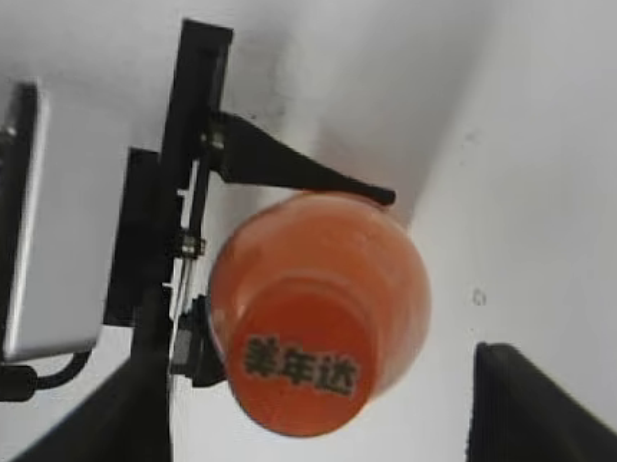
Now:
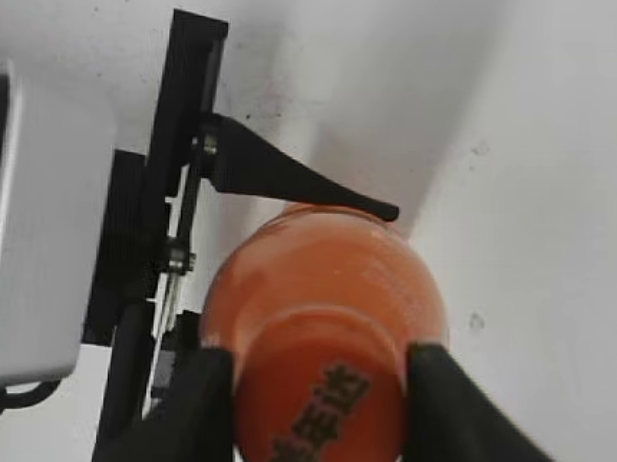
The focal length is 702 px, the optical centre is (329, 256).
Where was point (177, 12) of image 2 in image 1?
[186, 22]
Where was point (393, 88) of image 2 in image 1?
[391, 85]
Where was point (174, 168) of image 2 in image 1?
[185, 163]
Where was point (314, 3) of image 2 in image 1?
[313, 7]
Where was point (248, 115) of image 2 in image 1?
[254, 113]
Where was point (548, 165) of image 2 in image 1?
[541, 153]
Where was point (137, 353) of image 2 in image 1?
[156, 332]
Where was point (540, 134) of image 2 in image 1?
[532, 123]
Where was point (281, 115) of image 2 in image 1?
[285, 113]
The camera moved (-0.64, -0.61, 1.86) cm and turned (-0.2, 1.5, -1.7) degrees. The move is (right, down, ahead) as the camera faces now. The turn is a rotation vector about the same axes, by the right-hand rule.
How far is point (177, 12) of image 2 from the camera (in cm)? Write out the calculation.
Match in image 1: (186, 22)
Lens distortion: small
Corrected for the turn = (186, 22) rotated by (0.2, -1.5, 1.7) degrees = (174, 14)
Parallax in x = 174 - 177 = -3 px, too small to triangulate
Depth ≈ 22.2 cm
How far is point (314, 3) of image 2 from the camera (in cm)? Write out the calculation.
Match in image 1: (313, 7)
Lens distortion: small
Corrected for the turn = (313, 7) rotated by (0.2, -1.5, 1.7) degrees = (302, 3)
Parallax in x = 302 - 314 = -12 px
Pixels from centre = 302 - 329 = -27 px
Depth = (focal length · move right - pixels from centre · move ahead) / parallax = (702 · (-0.64) - (-27) · 1.86) / (-12) = (-449.28 - (-50.22)) / (-12) = -399.06 / (-12) = 33.3 cm
